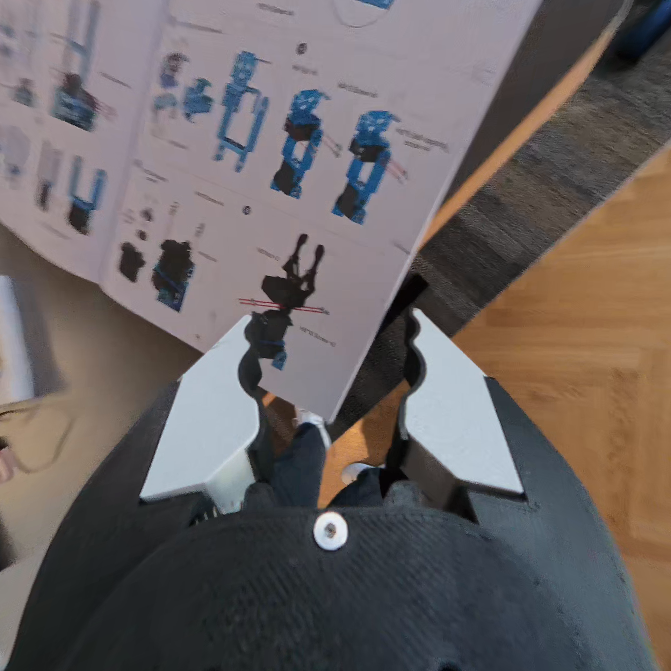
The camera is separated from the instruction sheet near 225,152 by 17.0 cm.
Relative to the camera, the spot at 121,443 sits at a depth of 7.1 cm.
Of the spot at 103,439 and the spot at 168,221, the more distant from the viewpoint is the spot at 103,439.
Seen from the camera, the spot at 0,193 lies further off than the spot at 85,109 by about 5.3 cm.
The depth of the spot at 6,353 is 25.1 cm.
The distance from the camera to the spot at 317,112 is 14.9 cm.
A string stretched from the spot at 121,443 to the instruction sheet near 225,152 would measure 17.0 cm.
